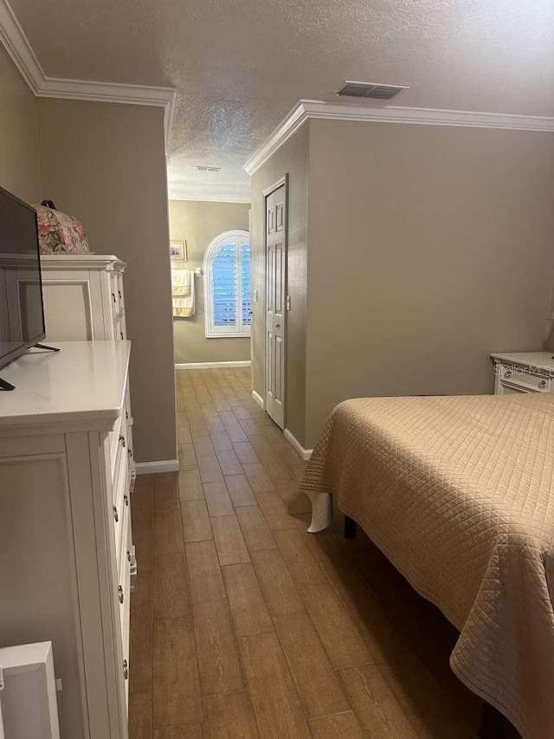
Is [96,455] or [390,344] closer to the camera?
[96,455]

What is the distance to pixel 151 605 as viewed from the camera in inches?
83.8

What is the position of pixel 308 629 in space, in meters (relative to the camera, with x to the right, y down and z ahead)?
(0.13, 1.04, 1.99)

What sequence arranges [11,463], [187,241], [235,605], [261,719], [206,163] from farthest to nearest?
[187,241] > [206,163] > [235,605] > [261,719] > [11,463]

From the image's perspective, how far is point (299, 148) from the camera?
11.8ft

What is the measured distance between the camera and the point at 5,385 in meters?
1.16

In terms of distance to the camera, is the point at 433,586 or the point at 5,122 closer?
the point at 433,586

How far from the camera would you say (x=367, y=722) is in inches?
61.6

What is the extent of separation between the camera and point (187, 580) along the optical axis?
2.31m

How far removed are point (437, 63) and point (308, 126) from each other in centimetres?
95

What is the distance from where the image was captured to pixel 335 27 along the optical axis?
228 cm

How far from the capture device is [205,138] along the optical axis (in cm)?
411

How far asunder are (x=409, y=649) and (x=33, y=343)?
5.71ft

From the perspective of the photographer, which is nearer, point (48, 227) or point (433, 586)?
point (433, 586)

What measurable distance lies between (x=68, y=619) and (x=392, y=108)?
11.4 ft

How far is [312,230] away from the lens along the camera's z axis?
11.4 ft

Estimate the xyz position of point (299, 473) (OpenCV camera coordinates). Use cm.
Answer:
(16, 74, 352)

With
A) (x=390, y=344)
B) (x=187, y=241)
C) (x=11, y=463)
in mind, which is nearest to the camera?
(x=11, y=463)

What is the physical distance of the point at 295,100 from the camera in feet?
10.5

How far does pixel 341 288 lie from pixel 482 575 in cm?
248

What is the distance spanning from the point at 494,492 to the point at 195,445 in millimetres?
2930

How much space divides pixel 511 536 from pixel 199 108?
3.21 m

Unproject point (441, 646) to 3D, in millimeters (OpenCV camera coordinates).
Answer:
(630, 1059, 1896)
